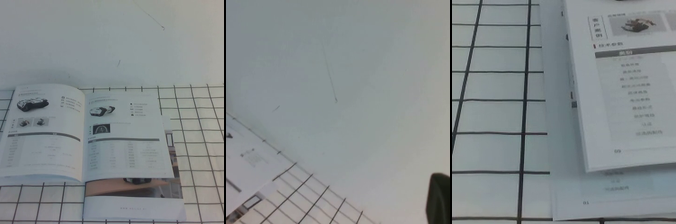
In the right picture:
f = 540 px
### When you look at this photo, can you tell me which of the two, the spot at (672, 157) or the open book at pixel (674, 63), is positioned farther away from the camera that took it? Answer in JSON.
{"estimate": "open book at pixel (674, 63)"}

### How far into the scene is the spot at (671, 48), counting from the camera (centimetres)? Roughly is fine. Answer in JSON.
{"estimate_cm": 40}

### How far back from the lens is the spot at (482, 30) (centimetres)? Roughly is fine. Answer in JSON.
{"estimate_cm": 51}

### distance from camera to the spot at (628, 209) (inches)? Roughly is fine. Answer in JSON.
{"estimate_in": 13}

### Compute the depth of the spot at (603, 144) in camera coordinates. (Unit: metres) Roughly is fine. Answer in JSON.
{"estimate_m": 0.33}

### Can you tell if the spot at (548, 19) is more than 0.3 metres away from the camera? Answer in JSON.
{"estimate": true}

